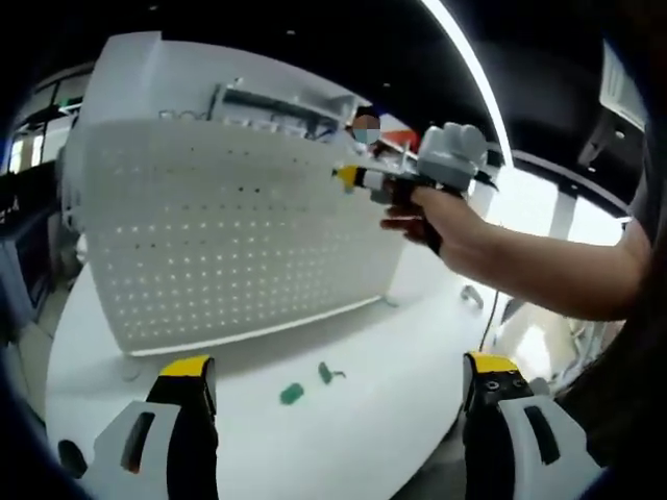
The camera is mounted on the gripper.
Q: Can you tell how far the round white table at (345, 438) is from the camera?
A) 20 in B) 4 in C) 43 in D) 9 in
A: D)
Q: Compute the depth difference, point (402, 257) minus the white perforated mounting plate at (229, 250).
A) 19 in B) 54 in C) 32 in
A: C)
Q: Does point (245, 114) lie beyond 40 in of the camera?
A) Yes B) No
A: A)
